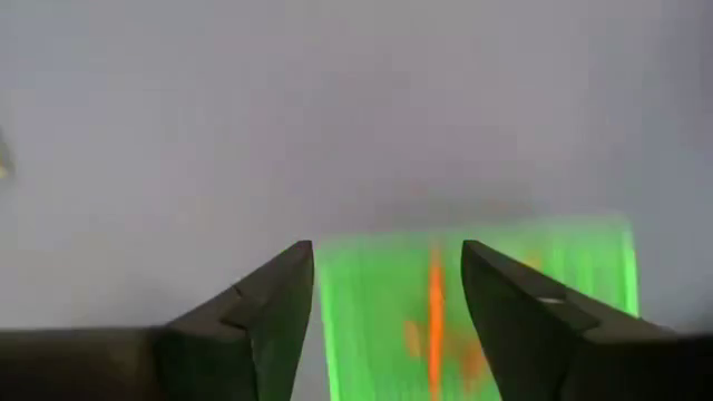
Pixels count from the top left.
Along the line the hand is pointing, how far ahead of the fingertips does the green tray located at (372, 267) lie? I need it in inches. 4.3 in from the fingertips.
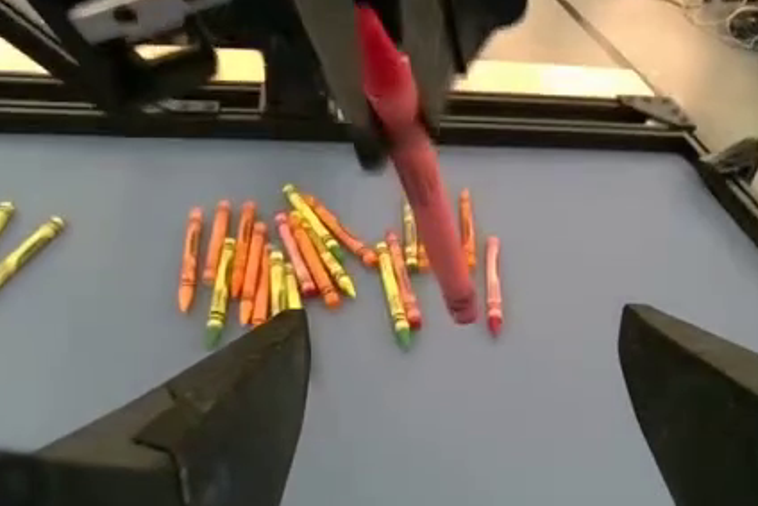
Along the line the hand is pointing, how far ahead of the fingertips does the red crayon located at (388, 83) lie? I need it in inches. 0.4 in from the fingertips.
